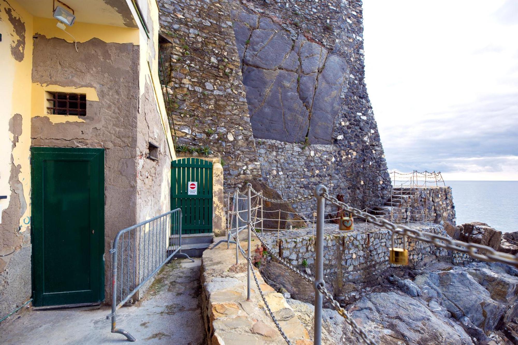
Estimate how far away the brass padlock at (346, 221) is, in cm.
167.2
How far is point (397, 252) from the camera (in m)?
1.326
